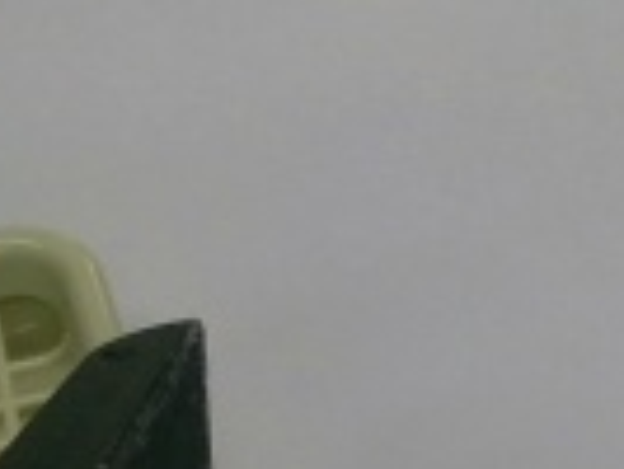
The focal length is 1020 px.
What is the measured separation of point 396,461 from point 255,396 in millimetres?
37

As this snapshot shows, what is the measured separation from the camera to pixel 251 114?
1.042 ft

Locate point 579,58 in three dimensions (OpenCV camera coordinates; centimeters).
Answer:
(9.1, -5.9, 34.6)

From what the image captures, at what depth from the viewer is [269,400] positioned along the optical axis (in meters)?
0.238

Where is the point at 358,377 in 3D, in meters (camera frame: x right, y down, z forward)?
(0.012, 0.035, 0.244)

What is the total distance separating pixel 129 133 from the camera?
0.310m

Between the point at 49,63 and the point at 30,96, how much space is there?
18 mm

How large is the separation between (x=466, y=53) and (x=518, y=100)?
0.094 ft

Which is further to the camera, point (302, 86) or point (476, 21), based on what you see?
point (476, 21)

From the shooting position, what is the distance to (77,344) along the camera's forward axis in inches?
8.61

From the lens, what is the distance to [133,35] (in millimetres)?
346

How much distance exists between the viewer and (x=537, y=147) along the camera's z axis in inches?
12.22

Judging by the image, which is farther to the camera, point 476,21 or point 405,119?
point 476,21

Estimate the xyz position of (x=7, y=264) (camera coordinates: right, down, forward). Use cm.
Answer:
(-6.6, 0.7, 22.9)

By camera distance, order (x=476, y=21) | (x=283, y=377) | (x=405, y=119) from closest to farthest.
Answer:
(x=283, y=377) → (x=405, y=119) → (x=476, y=21)

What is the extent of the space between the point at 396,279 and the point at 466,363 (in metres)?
0.033

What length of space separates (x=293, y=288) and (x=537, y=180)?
0.276 feet

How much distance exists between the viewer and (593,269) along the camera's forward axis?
27.3cm

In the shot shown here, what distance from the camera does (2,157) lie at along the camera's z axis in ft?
0.984

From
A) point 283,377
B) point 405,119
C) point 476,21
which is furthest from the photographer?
point 476,21

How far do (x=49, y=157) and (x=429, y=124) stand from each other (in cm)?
11.2

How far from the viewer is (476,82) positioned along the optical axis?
334 millimetres
